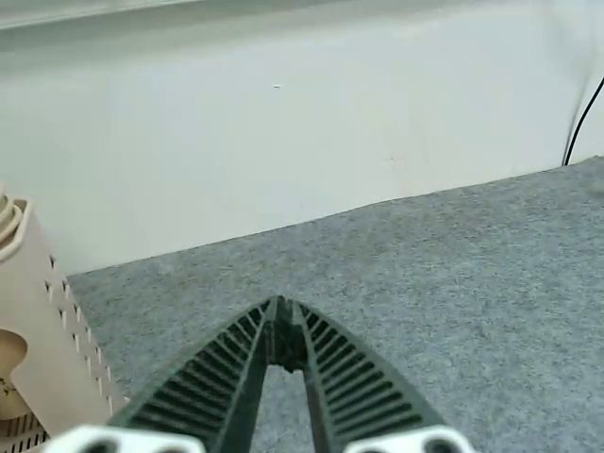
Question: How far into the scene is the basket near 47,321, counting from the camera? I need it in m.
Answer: It's 0.194 m away.

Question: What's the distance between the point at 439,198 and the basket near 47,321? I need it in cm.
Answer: Somewhere around 41.9 cm.

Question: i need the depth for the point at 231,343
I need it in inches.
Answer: Depth: 4.2 in.

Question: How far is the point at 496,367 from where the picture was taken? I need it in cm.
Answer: Looks like 28.2 cm.

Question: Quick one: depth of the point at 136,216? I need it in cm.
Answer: Around 45.7 cm.

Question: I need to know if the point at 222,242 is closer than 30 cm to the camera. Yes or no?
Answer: No.

